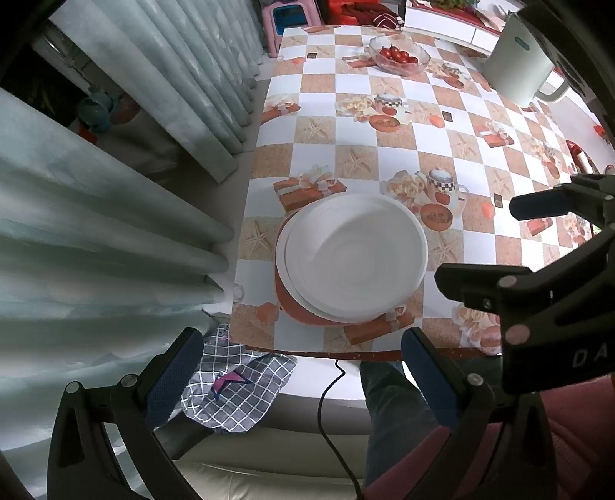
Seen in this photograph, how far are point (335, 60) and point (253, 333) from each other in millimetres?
541

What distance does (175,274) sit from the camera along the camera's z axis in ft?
2.183

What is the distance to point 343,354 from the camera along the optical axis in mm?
294

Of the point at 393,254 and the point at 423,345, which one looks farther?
the point at 393,254

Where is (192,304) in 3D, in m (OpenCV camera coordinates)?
(-0.367, 0.141, 0.722)

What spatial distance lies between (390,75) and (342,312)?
1.508 ft

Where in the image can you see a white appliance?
(519,65)

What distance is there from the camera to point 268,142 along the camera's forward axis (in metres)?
0.347

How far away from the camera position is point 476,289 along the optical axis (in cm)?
7.4

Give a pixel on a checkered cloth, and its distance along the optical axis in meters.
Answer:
(238, 389), 0.682 meters

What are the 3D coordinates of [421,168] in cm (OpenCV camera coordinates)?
(18.1, -14.2, 30.7)

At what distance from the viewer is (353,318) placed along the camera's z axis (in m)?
0.186

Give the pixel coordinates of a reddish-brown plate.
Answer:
(295, 314)

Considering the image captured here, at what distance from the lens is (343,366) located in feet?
2.578

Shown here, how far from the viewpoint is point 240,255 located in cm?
32.8

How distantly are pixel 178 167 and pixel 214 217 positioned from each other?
417 millimetres

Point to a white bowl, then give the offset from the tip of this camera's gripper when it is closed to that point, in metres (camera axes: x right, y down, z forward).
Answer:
(356, 254), offset (0.058, -0.043, 0.119)

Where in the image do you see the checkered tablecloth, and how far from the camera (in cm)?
[384,154], 31.9 cm

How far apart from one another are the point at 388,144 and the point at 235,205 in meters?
0.758

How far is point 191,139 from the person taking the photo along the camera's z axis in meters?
0.669

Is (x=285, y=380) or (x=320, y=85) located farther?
(x=285, y=380)

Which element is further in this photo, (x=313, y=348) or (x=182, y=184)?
(x=182, y=184)
